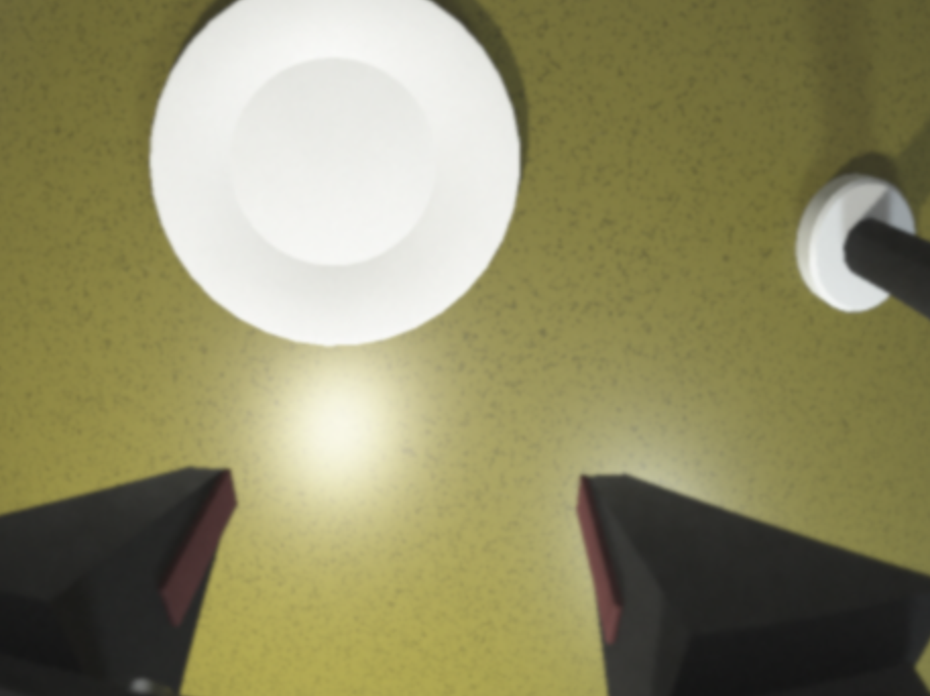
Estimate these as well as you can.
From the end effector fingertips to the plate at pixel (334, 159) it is 29.1cm.
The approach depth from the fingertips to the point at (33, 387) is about 28.1cm.
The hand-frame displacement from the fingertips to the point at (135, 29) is 18.8cm left, 10.9cm up and 28.3cm forward.
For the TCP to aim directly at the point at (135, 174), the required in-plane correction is 19.4cm left and 1.9cm up.
